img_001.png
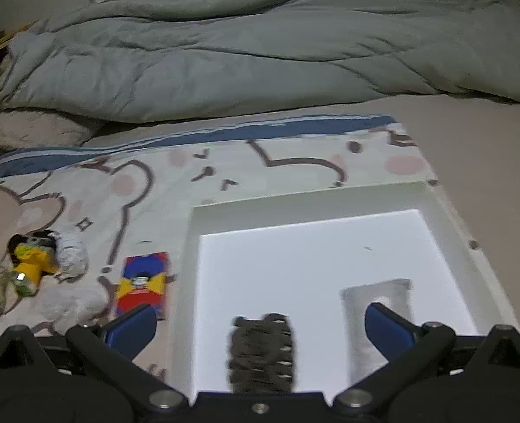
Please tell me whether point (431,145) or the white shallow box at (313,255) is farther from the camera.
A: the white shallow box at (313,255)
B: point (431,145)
B
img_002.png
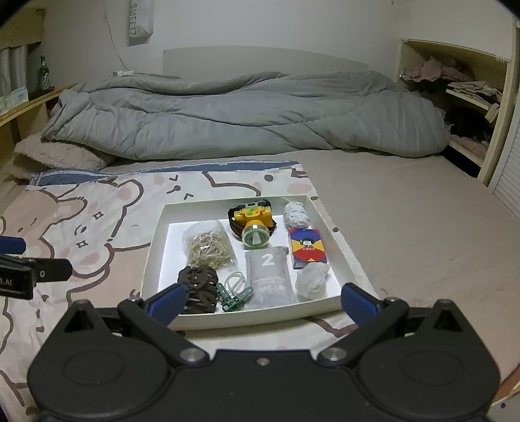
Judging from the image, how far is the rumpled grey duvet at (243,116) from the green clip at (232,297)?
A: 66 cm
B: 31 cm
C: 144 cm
A
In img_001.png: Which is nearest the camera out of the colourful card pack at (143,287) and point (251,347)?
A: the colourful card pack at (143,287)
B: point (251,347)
B
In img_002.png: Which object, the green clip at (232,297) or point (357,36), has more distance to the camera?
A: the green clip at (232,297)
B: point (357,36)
B
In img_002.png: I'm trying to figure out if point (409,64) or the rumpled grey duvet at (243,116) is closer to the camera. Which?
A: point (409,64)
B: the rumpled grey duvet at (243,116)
B
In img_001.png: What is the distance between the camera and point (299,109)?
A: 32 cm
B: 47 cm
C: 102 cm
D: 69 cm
D
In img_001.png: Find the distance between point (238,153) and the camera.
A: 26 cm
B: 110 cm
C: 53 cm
C
